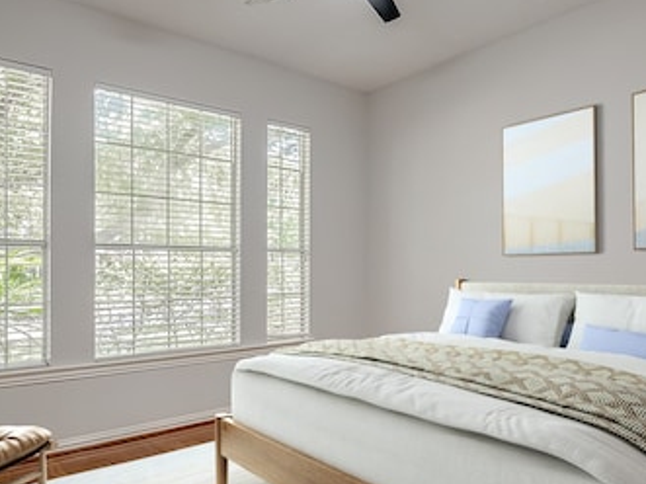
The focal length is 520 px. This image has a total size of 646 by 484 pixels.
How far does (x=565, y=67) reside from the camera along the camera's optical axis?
11.7 ft

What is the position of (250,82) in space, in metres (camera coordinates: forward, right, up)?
(4.34, -0.59, 1.29)

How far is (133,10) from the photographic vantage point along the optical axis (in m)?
3.61

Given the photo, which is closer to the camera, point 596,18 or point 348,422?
point 348,422

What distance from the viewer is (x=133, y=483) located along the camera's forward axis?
108 inches

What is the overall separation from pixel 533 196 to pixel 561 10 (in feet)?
4.05

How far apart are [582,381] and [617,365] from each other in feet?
2.09

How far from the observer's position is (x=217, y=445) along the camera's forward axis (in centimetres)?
262

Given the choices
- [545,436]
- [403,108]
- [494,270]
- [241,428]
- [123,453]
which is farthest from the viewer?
[403,108]

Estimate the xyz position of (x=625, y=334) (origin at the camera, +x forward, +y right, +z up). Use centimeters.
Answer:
(261, 154, -48)

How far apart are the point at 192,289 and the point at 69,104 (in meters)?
1.51

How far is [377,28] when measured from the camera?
380 cm

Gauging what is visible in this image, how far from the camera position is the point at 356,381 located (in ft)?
6.57

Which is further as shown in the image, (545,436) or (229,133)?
(229,133)

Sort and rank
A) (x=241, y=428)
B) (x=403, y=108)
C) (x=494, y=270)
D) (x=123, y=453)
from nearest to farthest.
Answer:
(x=241, y=428) → (x=123, y=453) → (x=494, y=270) → (x=403, y=108)

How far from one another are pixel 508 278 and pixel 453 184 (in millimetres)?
911

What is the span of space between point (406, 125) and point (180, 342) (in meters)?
2.69

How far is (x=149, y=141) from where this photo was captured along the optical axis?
3.81 meters

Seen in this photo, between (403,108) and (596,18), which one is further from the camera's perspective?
(403,108)

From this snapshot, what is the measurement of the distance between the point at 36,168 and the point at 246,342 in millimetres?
1964

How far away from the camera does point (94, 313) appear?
3.49m

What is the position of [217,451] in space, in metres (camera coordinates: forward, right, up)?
(2.61, -0.53, -1.07)

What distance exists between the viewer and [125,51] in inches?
146
